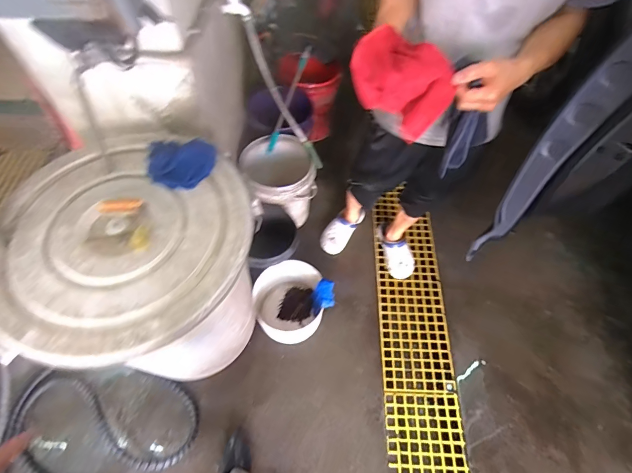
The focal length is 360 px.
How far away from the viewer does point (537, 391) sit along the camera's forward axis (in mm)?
1431

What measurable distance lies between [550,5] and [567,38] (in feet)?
0.224

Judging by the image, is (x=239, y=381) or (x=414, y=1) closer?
(x=414, y=1)

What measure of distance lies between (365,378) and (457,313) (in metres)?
0.544

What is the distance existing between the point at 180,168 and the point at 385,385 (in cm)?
108.9

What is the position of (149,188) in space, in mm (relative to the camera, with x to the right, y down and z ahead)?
(-438, -126, 943)

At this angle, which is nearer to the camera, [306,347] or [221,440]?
[221,440]

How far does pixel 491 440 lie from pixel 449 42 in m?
1.331

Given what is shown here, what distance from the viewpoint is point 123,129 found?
109.4 centimetres

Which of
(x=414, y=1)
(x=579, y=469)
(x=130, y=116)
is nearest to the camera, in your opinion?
(x=414, y=1)

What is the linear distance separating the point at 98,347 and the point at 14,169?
2.193 meters

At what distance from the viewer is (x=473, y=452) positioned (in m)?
1.289

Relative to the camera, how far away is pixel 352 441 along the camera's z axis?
1.300 meters

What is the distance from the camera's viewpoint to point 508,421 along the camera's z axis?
4.384 ft

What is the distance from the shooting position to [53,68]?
1032mm

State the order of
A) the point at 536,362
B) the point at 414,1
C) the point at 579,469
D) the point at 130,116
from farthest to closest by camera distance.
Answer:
the point at 536,362 > the point at 579,469 > the point at 130,116 > the point at 414,1

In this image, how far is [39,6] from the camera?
0.887m

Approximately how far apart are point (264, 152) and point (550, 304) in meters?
1.392

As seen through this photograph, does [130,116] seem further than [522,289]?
No

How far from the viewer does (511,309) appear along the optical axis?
1596 millimetres

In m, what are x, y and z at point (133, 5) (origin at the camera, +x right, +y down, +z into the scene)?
(-0.269, -0.342, 0.529)

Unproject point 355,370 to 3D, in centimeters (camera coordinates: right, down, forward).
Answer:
(15.9, 54.0, 143.9)

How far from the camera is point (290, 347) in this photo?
147.3 centimetres
